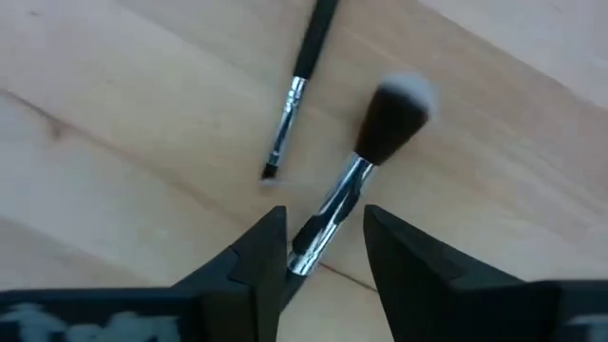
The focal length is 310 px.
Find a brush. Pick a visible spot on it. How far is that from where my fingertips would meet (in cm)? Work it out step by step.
Where the fingertips would meet: pixel (332, 220), depth: about 10.9 cm
Brush: pixel (402, 104), depth: about 9.5 cm
Forward = object depth - fingertip depth = 9.5 - 10.9 = -1.4 cm
Right of the fingertips: about 2.0 cm
Down from the fingertips: about -3.8 cm
Total distance = sqrt(forward^2 + right^2 + down^2) = sqrt((-1.4)^2 + 2.0^2 + (-3.8)^2) = 4.5 cm
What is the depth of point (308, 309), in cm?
12.2
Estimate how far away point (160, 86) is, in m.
0.102
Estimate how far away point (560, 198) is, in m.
0.106
